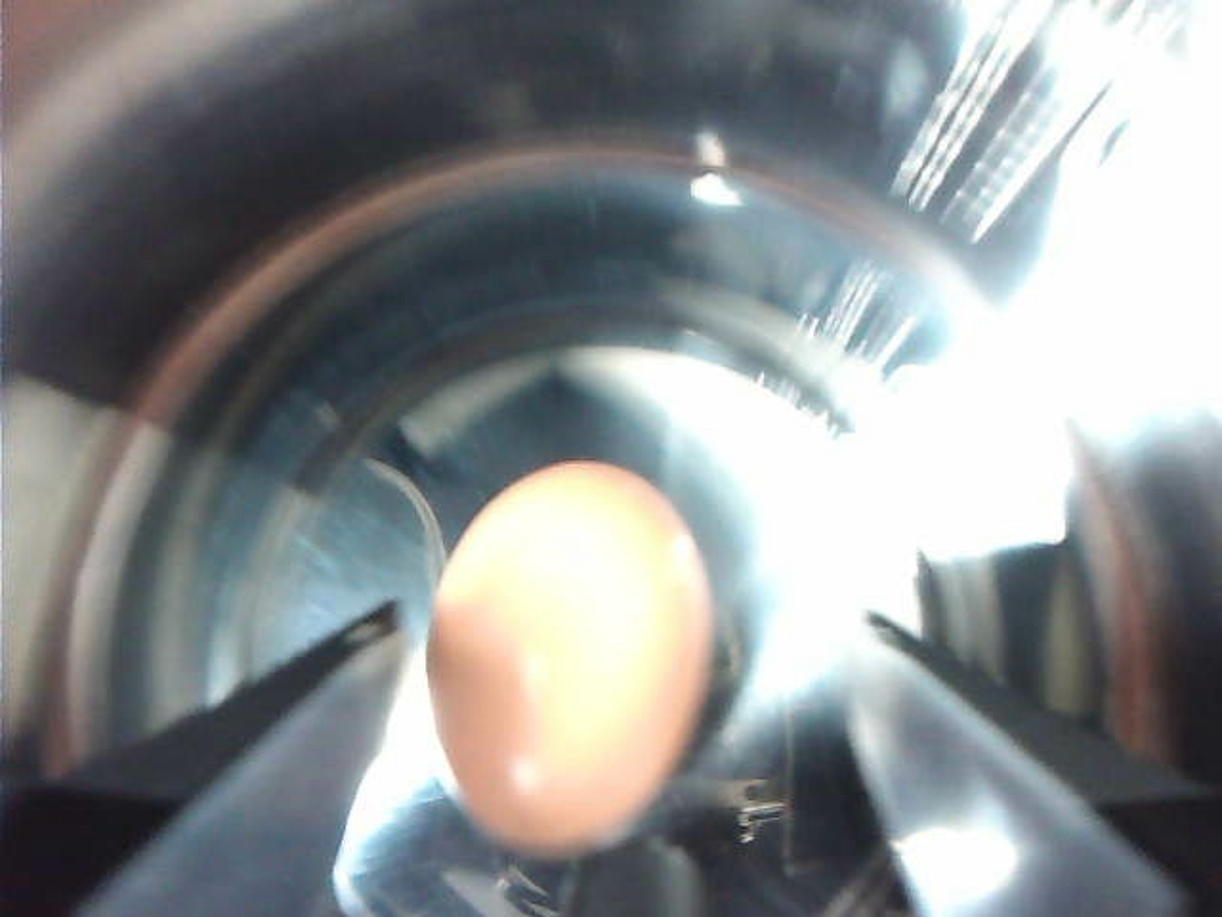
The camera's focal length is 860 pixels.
true width of the egg (cm):
4.2
lens-to-egg distance (cm):
12.4
